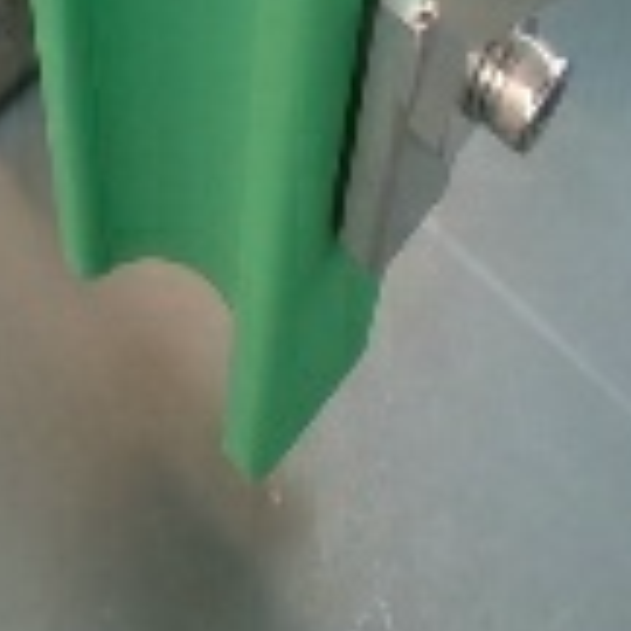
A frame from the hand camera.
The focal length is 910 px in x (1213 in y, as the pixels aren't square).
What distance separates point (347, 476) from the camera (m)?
0.227 metres

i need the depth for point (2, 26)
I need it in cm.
26.2 centimetres

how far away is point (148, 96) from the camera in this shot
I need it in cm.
15.9 centimetres

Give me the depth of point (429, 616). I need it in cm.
21.6 centimetres

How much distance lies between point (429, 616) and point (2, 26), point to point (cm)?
17.3 centimetres

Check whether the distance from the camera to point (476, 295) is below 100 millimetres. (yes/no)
No

